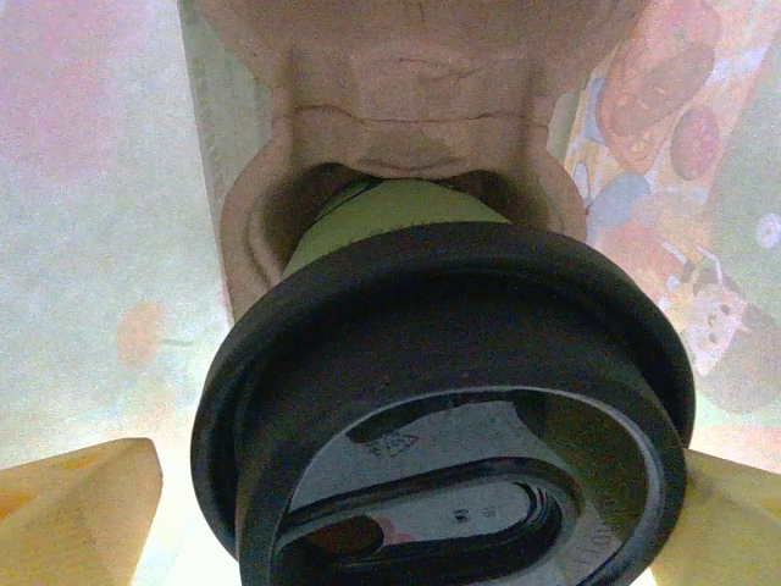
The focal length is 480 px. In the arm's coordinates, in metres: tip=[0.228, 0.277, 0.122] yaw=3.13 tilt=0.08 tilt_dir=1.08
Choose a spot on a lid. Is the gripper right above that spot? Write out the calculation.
Lid: at (452, 354)
Going straight down, the gripper lands at: (395, 464)
Gap right in the image ≈ 0.008 m
Gap up in the image ≈ 0.036 m
Image right, in the arm's axes = (cos(yaw), sin(yaw)) = (cos(3.13), sin(3.13)) = (-1.000, 0.012)
Image up, in the arm's axes = (-sin(yaw), cos(yaw)) = (-0.012, -1.000)
Move = gap right × image right + gap up × image up = 0.008 × (-1.000, 0.012) + 0.036 × (-0.012, -1.000) = (-0.008, -0.036) m
Goal = tip + move = (0.228, 0.277) + (-0.008, -0.036) = (0.220, 0.241) m
Distance to move = √((-0.008)² + (-0.036)²) = 0.037 m
Lined up (within 0.02 m)? 0.037 ≥ 0.02, so no
